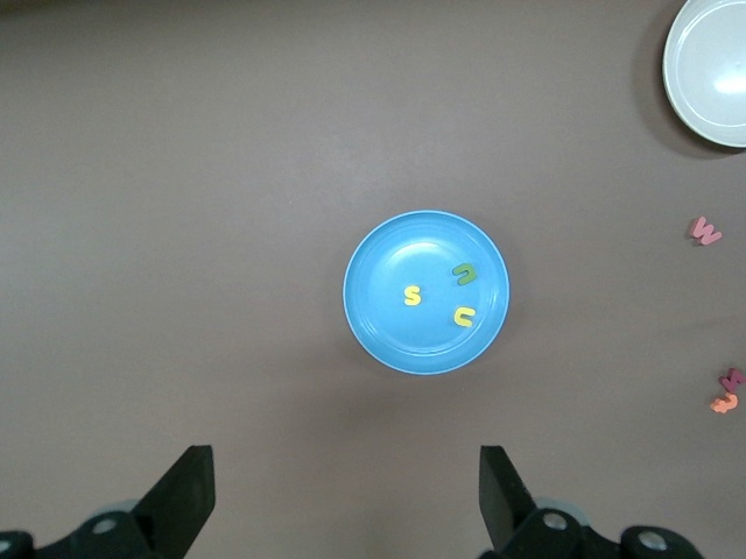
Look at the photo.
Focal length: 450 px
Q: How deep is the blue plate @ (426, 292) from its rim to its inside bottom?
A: 1.7cm
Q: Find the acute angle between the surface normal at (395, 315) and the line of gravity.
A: 1°
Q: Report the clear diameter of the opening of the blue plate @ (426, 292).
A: 18.5cm
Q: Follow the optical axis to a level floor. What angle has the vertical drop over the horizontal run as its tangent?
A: 85°
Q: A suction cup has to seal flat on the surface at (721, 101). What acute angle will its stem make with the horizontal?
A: 89°
